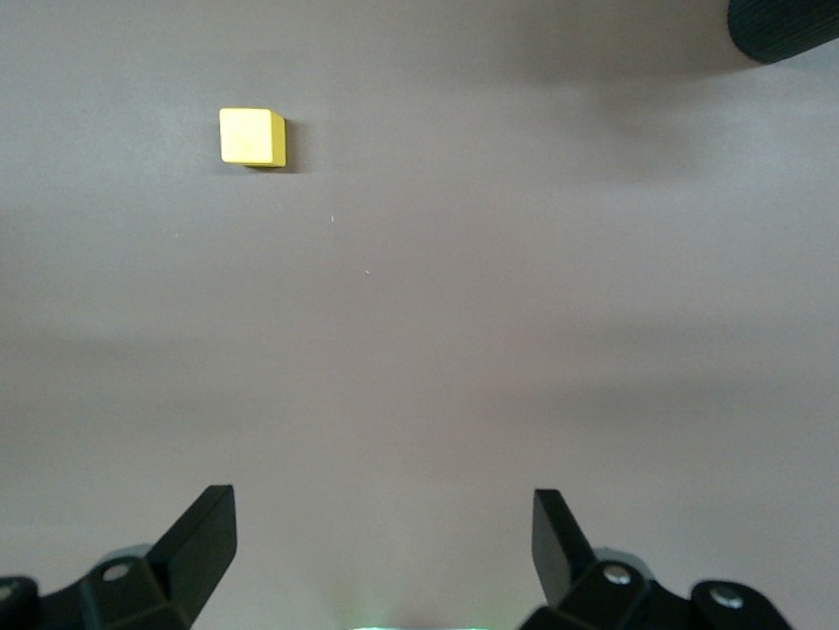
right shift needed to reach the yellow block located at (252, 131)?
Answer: no
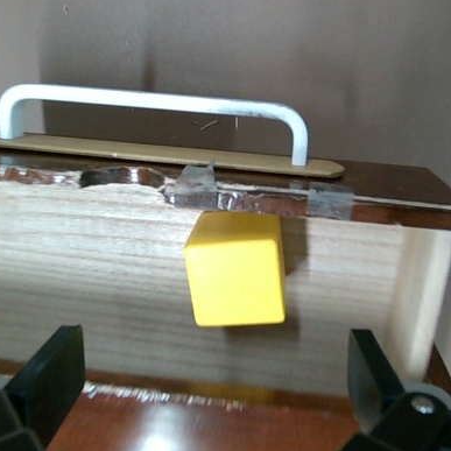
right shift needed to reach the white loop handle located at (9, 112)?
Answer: no
